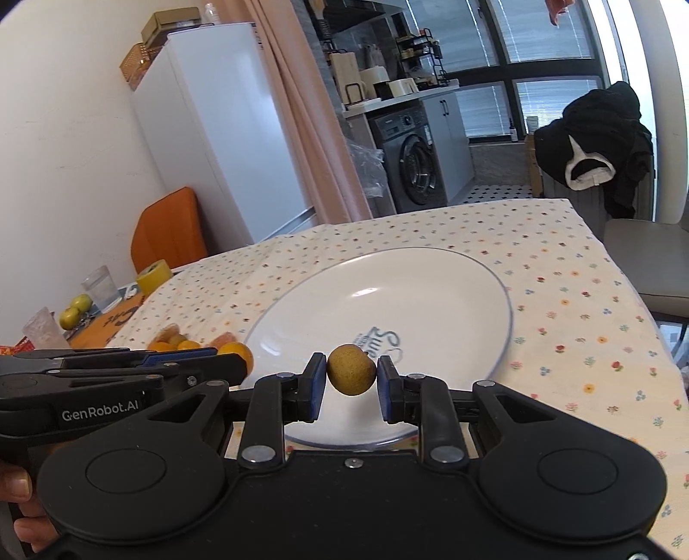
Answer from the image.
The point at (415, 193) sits 71.5 in from the camera.
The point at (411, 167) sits 69.1 in from the camera.
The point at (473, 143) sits 95.2 in from the camera.
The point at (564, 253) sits 10.8 in from the camera.
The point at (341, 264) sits 12.5 in from the camera.
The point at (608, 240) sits 28.8 in from the camera.
